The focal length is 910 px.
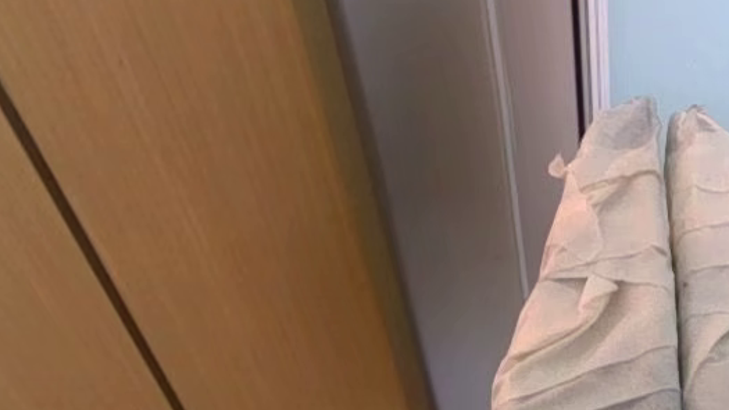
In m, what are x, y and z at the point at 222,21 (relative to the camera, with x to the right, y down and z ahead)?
(-0.063, -0.087, 0.449)

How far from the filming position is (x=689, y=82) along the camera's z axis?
22.75 inches

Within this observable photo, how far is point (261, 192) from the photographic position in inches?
20.55

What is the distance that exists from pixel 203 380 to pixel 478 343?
0.748 feet

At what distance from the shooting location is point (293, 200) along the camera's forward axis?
20.50 inches

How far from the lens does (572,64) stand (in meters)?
0.574

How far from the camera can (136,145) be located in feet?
1.691

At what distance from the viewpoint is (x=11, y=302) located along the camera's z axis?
0.631 meters

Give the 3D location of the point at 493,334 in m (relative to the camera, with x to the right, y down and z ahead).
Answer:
(0.109, 0.106, 0.752)

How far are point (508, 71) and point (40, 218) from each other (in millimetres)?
289

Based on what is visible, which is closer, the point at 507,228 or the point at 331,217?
the point at 331,217

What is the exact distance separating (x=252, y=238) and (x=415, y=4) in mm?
167

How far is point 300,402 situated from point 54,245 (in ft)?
0.625

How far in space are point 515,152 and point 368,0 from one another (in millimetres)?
151

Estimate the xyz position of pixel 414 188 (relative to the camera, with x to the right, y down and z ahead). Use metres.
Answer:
(0.039, -0.012, 0.657)

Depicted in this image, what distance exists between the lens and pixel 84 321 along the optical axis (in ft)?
2.076

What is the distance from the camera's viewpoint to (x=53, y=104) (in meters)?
0.508

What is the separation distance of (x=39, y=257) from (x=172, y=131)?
147mm

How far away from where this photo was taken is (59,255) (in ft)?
1.936
